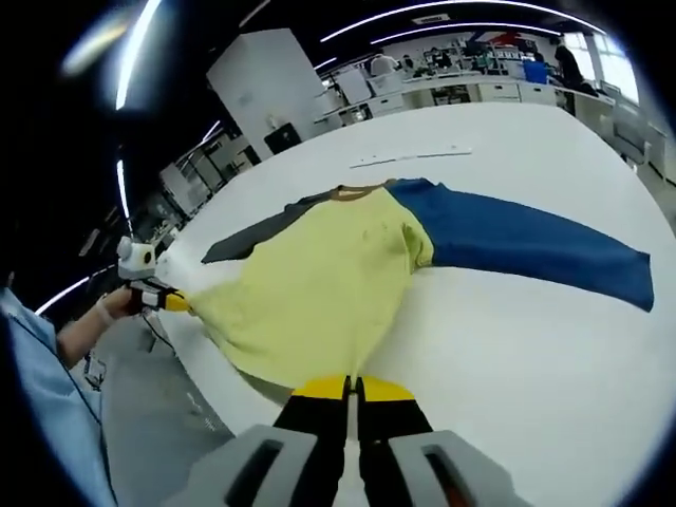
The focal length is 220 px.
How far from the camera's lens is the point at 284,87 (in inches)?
83.08

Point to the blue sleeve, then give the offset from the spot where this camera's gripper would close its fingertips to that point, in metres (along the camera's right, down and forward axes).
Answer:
(528, 248), offset (0.176, -0.078, 0.049)

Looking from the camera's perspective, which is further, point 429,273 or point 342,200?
point 342,200

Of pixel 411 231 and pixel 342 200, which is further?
pixel 342 200

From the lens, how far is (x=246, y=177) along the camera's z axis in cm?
122.0

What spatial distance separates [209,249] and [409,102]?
239.6cm

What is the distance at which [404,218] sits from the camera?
29.3cm

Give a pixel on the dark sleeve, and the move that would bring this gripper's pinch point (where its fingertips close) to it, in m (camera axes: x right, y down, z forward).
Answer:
(259, 232), offset (-0.221, -0.142, 0.355)

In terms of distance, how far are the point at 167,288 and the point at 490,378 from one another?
47.0 centimetres

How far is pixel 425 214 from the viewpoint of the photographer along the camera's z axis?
0.925ft

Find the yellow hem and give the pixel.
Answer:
(317, 290)

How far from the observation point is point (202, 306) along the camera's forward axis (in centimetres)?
28.7

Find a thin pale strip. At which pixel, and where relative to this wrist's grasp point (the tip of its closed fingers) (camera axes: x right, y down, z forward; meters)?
(438, 152), offset (0.179, -0.306, 0.273)

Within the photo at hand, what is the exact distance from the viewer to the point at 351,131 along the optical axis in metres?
0.863

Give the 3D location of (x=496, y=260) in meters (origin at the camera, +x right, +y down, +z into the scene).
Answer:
(0.151, -0.010, 0.192)

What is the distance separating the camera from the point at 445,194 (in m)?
0.290

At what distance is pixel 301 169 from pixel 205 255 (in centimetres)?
43.4

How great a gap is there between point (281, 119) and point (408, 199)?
2886mm

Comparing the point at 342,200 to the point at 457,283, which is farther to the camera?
the point at 342,200

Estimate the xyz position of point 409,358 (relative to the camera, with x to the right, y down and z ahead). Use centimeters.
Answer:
(5.1, 7.6, 17.5)

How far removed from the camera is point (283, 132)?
2252 millimetres
